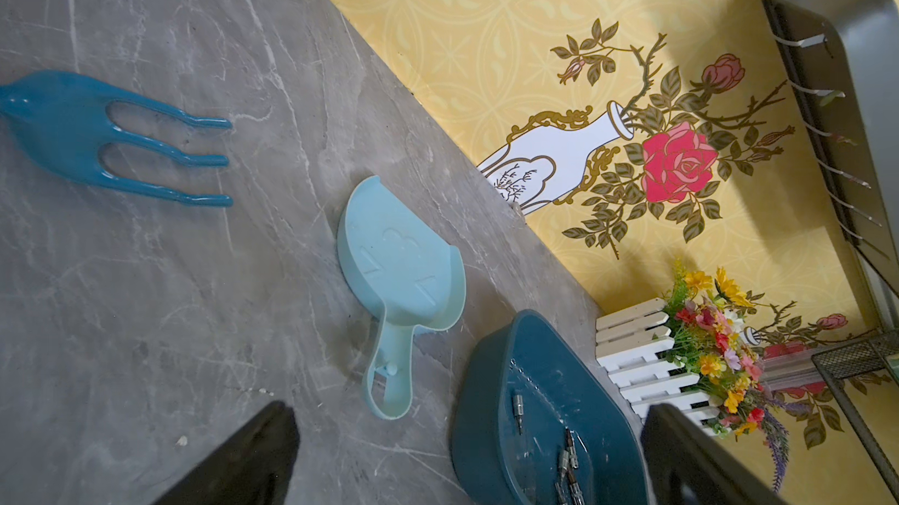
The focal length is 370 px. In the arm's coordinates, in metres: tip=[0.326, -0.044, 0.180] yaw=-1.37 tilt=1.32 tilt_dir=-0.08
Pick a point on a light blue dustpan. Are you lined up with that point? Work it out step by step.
Light blue dustpan: pixel (404, 271)
Where the gripper would land if it went straight down: (207, 491)
Offset right in the picture ≈ 0.102 m
Offset up in the picture ≈ 0.171 m
Picture right, in the arm's axes = (cos(yaw), sin(yaw)) = (cos(-1.37), sin(-1.37)) = (0.199, -0.980)
Picture up, in the arm's axes = (-sin(yaw), cos(yaw)) = (0.980, 0.199)
Move = offset right · picture right + offset up · picture up = 0.102 · (0.199, -0.980) + 0.171 · (0.980, 0.199) = (0.188, -0.066) m
Goal = tip + move = (0.326, -0.044) + (0.188, -0.066) = (0.514, -0.110) m
Distance to move = √(0.188² + (-0.066)²) = 0.199 m
Lined up (within 0.02 m)? 0.199 ≥ 0.02, so no
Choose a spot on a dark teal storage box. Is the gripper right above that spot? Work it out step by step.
Dark teal storage box: pixel (536, 356)
Where the gripper would land if it went straight down: (207, 491)
Offset right in the picture ≈ 0.272 m
Offset up in the picture ≈ 0.135 m
Picture right, in the arm's axes = (cos(yaw), sin(yaw)) = (cos(-1.37), sin(-1.37)) = (0.199, -0.980)
Picture up, in the arm's axes = (-sin(yaw), cos(yaw)) = (0.980, 0.199)
Move = offset right · picture right + offset up · picture up = 0.272 · (0.199, -0.980) + 0.135 · (0.980, 0.199) = (0.186, -0.240) m
Goal = tip + move = (0.326, -0.044) + (0.186, -0.240) = (0.512, -0.284) m
Distance to move = √(0.186² + (-0.240)²) = 0.304 m
Lined up (within 0.02 m)? 0.304 ≥ 0.02, so no
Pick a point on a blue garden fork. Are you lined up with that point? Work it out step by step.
Blue garden fork: pixel (53, 105)
Where the gripper would land if it went straight down: (207, 491)
Offset right in the picture ≈ -0.145 m
Offset up in the picture ≈ 0.146 m
Picture right, in the arm's axes = (cos(yaw), sin(yaw)) = (cos(-1.37), sin(-1.37)) = (0.199, -0.980)
Picture up, in the arm's axes = (-sin(yaw), cos(yaw)) = (0.980, 0.199)
Move = offset right · picture right + offset up · picture up = -0.145 · (0.199, -0.980) + 0.146 · (0.980, 0.199) = (0.114, 0.171) m
Goal = tip + move = (0.326, -0.044) + (0.114, 0.171) = (0.440, 0.127) m
Distance to move = √(0.114² + 0.171²) = 0.206 m
Lined up (within 0.02 m)? 0.206 ≥ 0.02, so no
